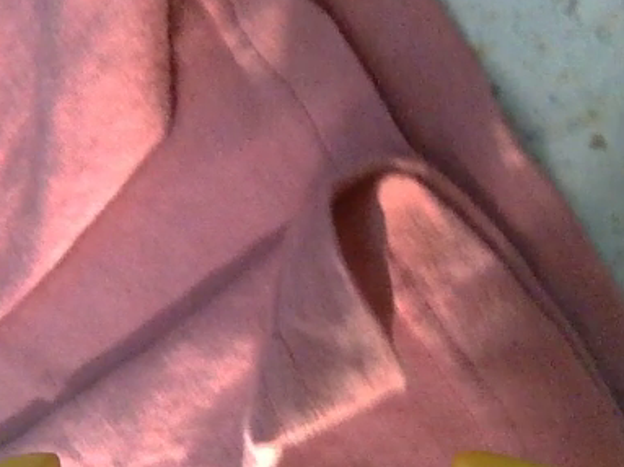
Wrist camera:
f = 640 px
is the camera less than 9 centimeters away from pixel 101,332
nope
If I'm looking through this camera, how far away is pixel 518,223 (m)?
Estimated at 0.101 meters.
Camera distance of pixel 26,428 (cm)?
I'd estimate 20.4 centimeters.
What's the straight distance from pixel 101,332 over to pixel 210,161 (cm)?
6.6 centimeters
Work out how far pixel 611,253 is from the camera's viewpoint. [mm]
About 97 millimeters from the camera.
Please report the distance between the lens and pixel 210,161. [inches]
5.0 inches, roughly.
